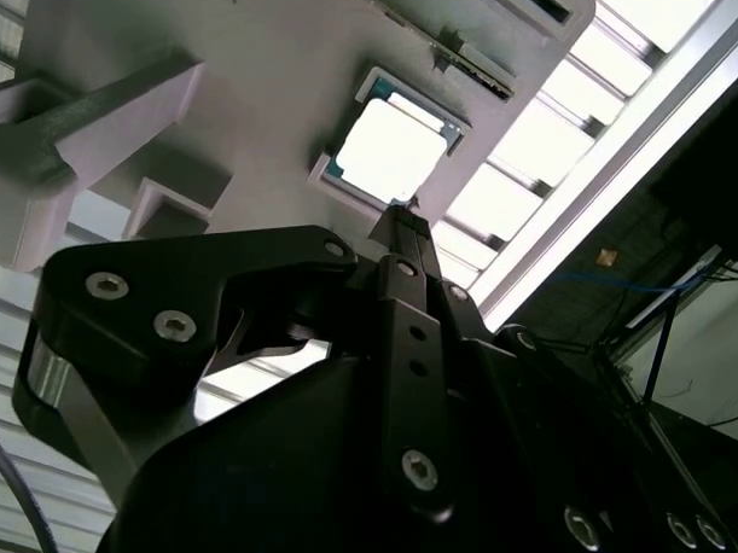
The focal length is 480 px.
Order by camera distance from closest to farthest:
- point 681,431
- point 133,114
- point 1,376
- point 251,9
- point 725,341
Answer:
1. point 133,114
2. point 251,9
3. point 1,376
4. point 725,341
5. point 681,431

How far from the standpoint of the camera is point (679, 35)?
0.728ft

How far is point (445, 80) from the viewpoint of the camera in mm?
224

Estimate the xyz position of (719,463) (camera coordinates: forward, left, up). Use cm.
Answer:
(152.4, -110.9, -59.1)

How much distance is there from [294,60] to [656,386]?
144.6cm

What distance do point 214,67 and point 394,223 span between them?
131 mm

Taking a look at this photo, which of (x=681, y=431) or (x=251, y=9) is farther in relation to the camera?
(x=681, y=431)

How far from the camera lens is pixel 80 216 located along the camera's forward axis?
0.875 ft

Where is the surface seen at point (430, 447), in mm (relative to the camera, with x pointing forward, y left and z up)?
(70, -9, -25)

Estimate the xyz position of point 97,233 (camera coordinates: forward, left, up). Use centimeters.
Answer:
(27.4, 15.8, 2.5)

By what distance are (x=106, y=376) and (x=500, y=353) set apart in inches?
2.97

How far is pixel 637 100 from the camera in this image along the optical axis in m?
0.238

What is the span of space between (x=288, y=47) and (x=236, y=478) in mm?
204

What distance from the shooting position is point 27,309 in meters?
0.305

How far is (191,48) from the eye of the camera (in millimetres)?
215

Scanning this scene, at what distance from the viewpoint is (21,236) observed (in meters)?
0.112

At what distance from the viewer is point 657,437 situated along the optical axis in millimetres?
1046

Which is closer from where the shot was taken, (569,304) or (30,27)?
(30,27)

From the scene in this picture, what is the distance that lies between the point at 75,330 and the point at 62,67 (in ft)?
0.687

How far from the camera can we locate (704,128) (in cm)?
108.8

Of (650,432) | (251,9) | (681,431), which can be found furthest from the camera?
(681,431)

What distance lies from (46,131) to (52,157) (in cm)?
1.3

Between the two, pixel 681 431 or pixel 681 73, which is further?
pixel 681 431
